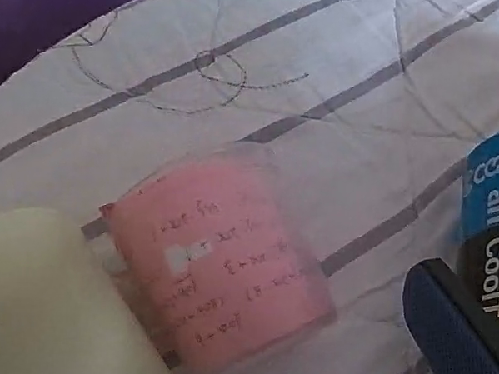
camera to the pink cup distance pls Answer: ~0.158 m
is the pink cup thinner than 0.02 m across Answer: Nope
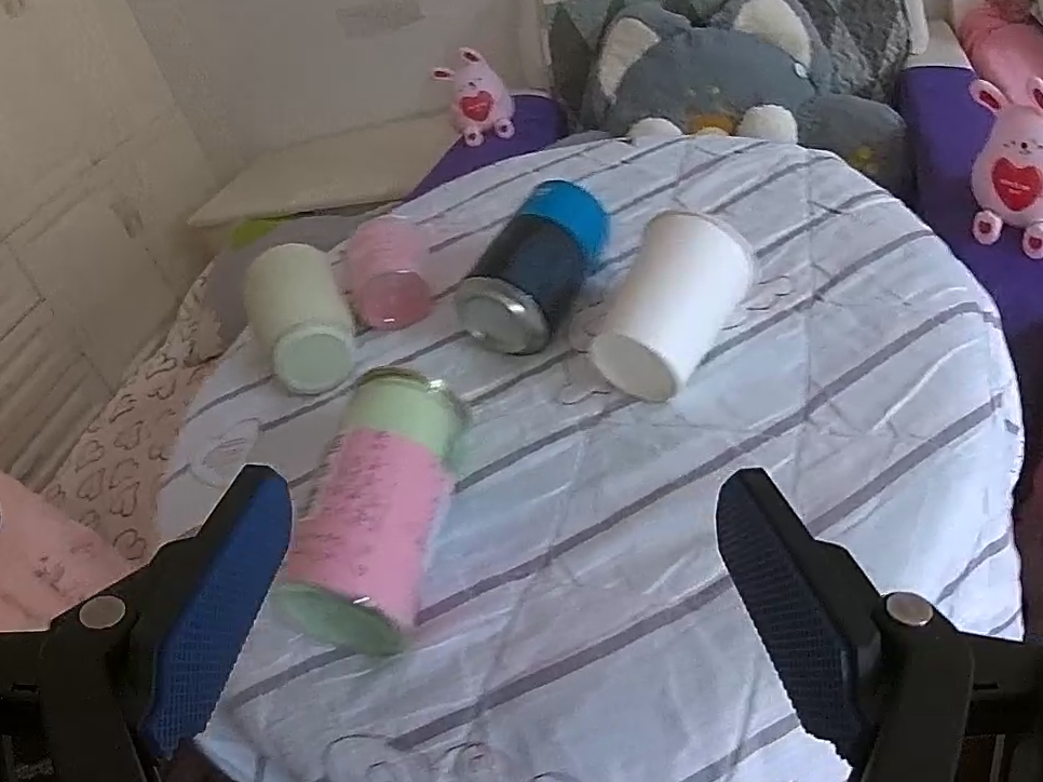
camera to the white paper cup at (689, 278) distance pls Answer: ~0.334 m
is the white paper cup at (689, 278) thinner than 0.03 m across Answer: Nope
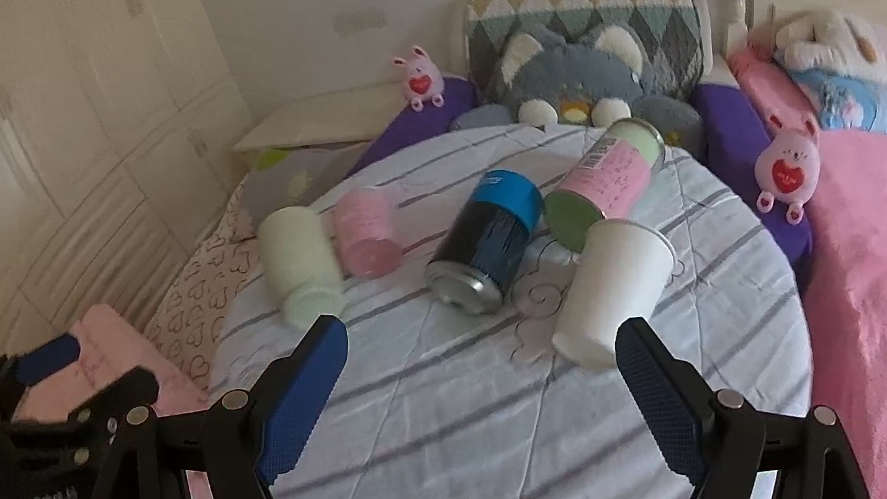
camera to the pink cup at (370, 249) distance pls Answer: ~0.332 m
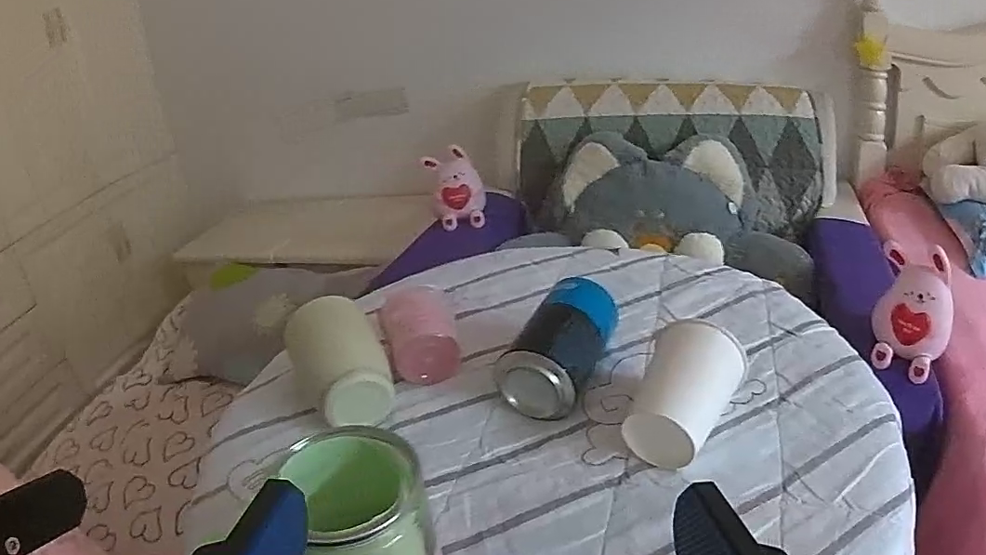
camera to the pink cup at (417, 322) distance pls Answer: ~0.472 m
